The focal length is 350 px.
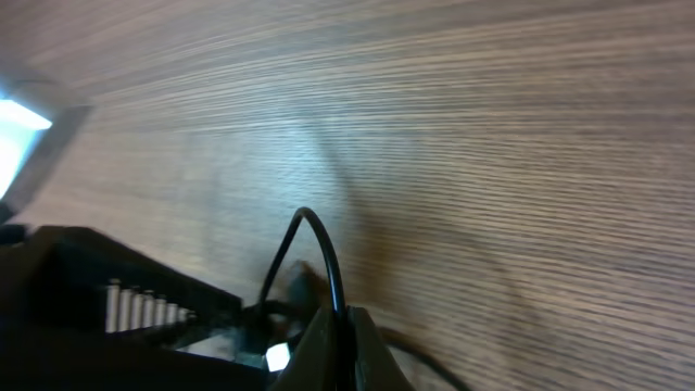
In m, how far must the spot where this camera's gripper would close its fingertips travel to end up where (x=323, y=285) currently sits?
0.084

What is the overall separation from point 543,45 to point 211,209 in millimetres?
200

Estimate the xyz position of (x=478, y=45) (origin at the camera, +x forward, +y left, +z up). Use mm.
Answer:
(160, -61, 68)

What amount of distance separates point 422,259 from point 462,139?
0.056 meters

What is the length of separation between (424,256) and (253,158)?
11.9 centimetres

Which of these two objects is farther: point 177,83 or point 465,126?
point 177,83

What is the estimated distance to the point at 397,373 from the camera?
0.061 m

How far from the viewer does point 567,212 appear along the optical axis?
13.4 centimetres

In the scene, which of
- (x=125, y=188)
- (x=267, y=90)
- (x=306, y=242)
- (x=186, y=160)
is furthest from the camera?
(x=125, y=188)

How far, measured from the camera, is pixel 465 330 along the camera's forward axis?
0.144 m

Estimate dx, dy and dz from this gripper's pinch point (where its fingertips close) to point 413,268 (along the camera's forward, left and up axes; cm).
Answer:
(6.3, -3.1, 0.1)

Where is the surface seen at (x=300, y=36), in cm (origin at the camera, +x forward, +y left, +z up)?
(21.2, 2.6, 9.6)

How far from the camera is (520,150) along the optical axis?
0.145m

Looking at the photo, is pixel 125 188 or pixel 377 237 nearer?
pixel 377 237

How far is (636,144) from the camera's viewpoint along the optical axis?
0.127 metres

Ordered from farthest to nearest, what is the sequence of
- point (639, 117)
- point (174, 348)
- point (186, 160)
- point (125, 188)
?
point (125, 188), point (186, 160), point (174, 348), point (639, 117)

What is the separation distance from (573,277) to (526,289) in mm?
17

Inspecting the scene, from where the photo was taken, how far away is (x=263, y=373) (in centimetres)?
12.6

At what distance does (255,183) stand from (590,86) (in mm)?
170

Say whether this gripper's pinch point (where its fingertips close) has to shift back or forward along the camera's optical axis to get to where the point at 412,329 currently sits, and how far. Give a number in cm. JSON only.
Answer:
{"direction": "forward", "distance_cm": 5.9}

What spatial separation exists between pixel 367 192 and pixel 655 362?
4.82 inches

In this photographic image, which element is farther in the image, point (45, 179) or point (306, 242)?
point (45, 179)

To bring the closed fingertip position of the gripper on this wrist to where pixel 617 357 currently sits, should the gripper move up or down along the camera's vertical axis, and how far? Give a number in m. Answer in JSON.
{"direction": "down", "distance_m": 0.021}

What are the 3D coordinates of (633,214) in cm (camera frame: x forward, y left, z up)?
(12.4, -10.3, -0.7)

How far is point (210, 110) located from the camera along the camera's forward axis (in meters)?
0.241

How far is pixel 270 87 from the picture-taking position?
21.8 centimetres

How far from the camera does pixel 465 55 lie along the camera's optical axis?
0.162 m
